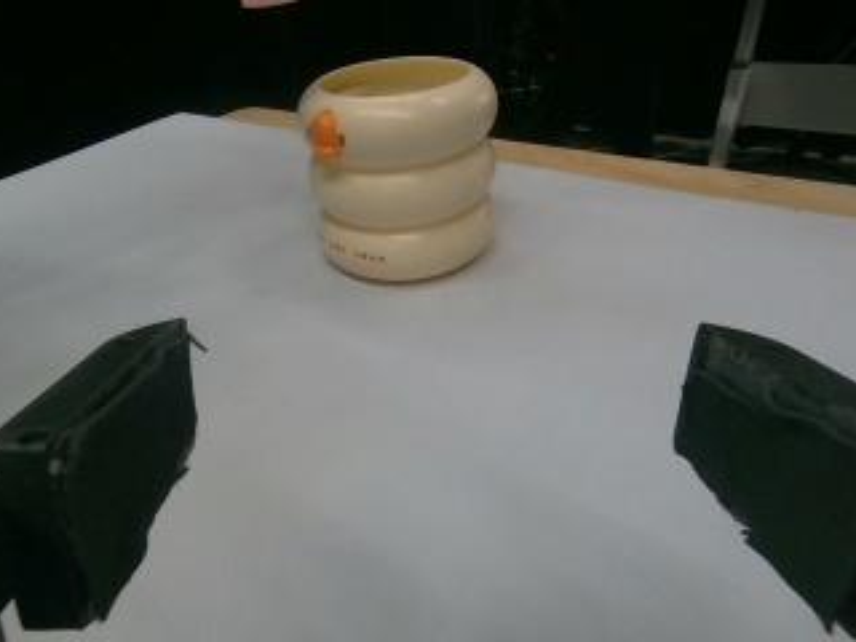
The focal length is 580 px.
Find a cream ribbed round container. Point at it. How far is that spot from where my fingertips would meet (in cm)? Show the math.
Where the fingertips would meet: pixel (422, 354), depth ≈ 11.2 cm
Cream ribbed round container: pixel (394, 113), depth ≈ 26.3 cm
Forward = object depth - fingertip depth = 26.3 - 11.2 = 15.1 cm
Right of the fingertips ≈ 0.0 cm
Down from the fingertips ≈ -10.0 cm
Distance = √(forward² + right² + down²) = √(15.1² + 0.0² + (-10.0)²) = 18.1 cm
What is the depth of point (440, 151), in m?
0.275
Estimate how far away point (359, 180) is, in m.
0.284
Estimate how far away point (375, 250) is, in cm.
30.2
